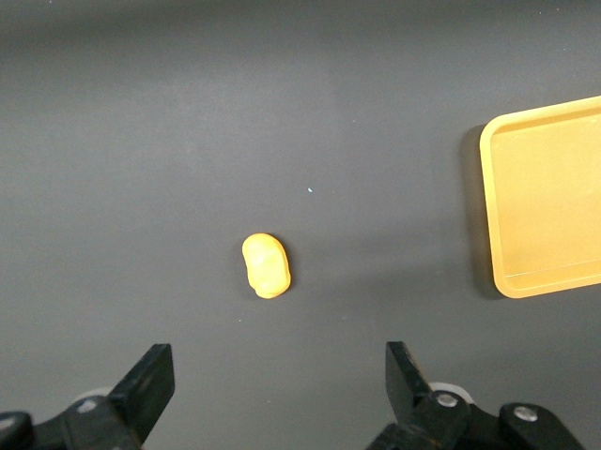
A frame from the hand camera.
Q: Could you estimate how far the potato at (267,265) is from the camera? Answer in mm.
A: 494 millimetres
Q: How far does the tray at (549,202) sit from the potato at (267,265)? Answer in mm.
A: 414 millimetres
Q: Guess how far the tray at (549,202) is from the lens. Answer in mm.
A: 519 millimetres
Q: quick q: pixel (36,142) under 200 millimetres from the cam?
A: no
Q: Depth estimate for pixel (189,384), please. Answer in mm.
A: 560 millimetres
